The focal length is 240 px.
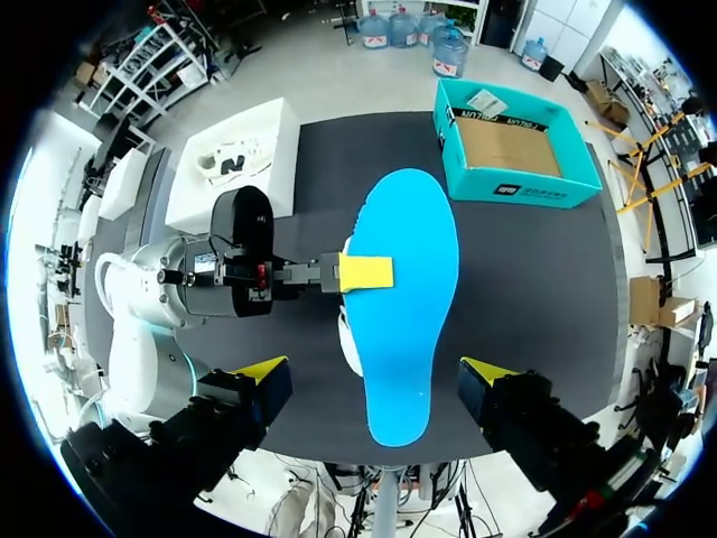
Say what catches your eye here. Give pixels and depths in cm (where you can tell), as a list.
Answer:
- white box [242, 141]: 50.9 cm
- white mesh shoe [351, 336]
- teal cardboard shoebox [515, 185]: 42.1 cm
- blue insole [402, 302]: 17.4 cm

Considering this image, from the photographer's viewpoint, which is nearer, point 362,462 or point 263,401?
point 263,401

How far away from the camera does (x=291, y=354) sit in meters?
0.531

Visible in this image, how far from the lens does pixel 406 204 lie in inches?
6.97

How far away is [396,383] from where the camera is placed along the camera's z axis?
182 millimetres

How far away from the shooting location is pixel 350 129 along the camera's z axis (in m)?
0.575

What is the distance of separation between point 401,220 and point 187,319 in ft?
0.728

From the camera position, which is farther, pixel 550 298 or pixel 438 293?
pixel 550 298

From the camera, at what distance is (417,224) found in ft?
0.576

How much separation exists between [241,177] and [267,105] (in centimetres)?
23.7

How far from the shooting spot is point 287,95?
1.530 m

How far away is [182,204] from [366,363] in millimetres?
725

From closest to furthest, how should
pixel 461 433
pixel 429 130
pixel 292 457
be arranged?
1. pixel 461 433
2. pixel 429 130
3. pixel 292 457

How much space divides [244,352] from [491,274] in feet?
2.174

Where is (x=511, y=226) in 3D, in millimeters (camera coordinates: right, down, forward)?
(341, -123, 513)

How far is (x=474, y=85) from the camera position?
1.342 ft

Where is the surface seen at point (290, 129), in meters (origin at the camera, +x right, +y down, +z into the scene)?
(-0.228, -0.392, 0.513)

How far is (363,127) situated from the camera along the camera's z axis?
572 millimetres
